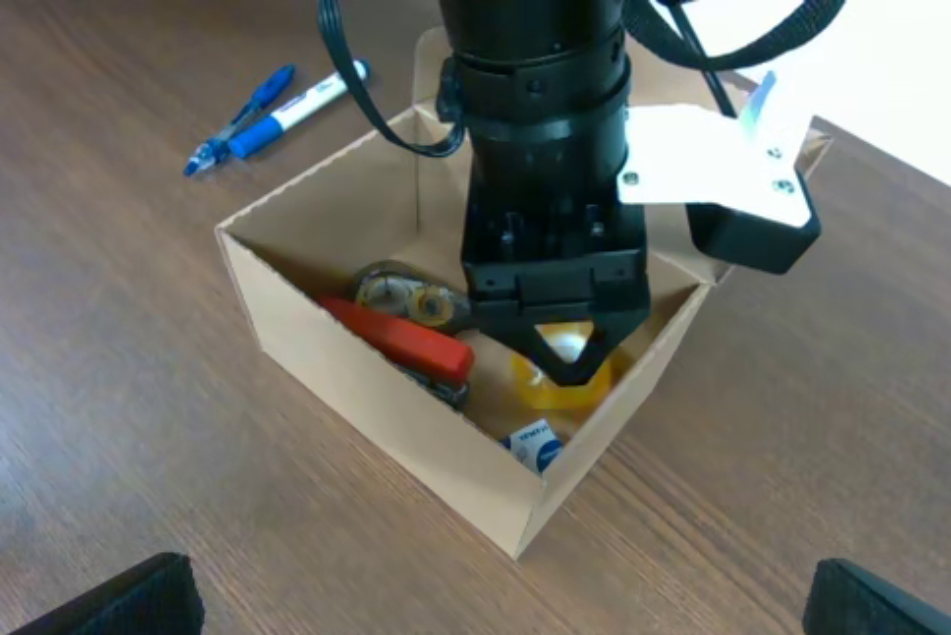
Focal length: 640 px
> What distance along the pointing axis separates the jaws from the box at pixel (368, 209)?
30.1 centimeters along the approach axis.
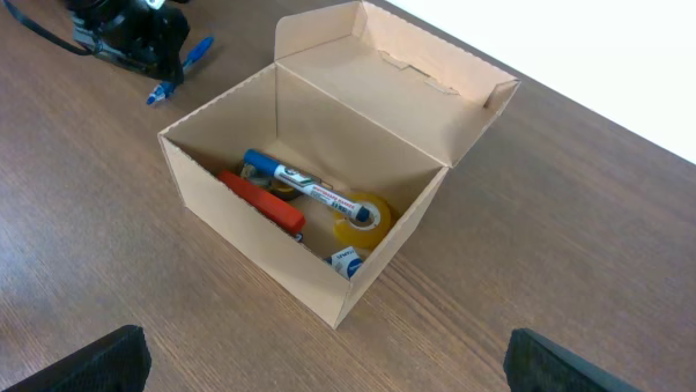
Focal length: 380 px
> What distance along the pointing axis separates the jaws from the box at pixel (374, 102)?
28.1 centimeters along the approach axis.
